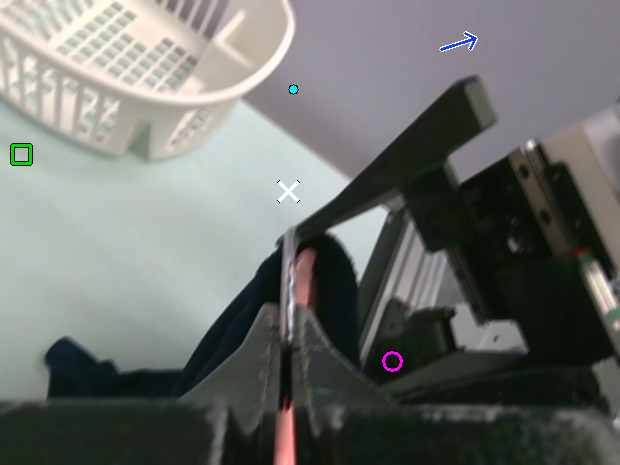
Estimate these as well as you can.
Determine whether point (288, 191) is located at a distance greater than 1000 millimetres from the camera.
no
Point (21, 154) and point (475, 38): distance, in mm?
582
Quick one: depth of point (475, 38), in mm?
659
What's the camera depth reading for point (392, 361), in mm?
646
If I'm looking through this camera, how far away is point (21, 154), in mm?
576
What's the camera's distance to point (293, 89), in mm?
808
